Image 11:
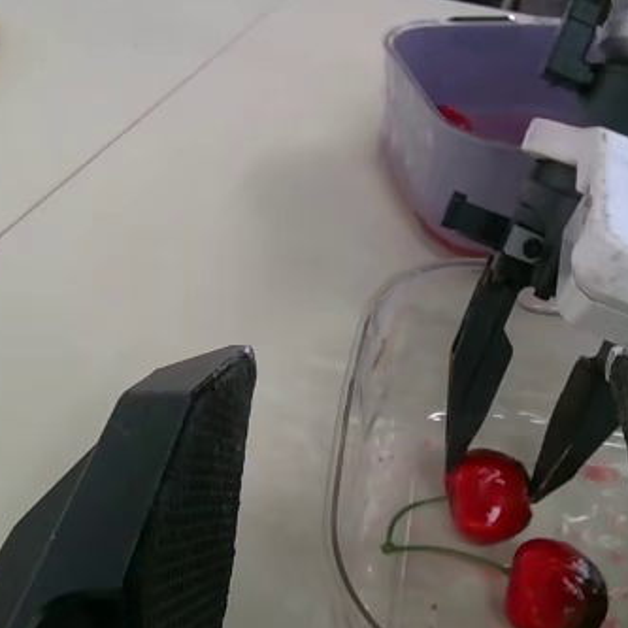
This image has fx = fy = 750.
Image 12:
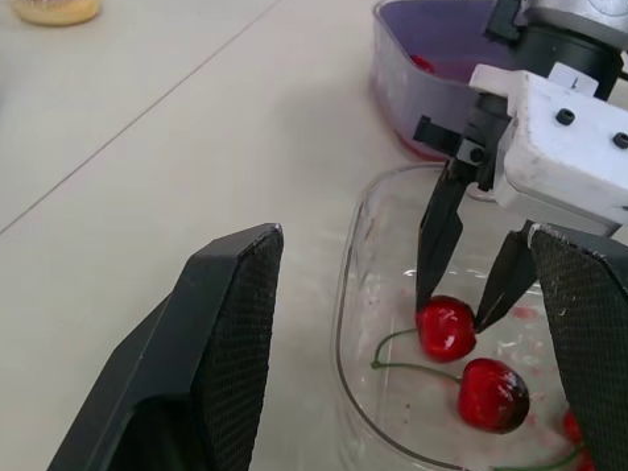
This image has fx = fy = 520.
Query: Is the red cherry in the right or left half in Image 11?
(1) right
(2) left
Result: 1
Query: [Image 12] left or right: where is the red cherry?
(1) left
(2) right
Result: 2
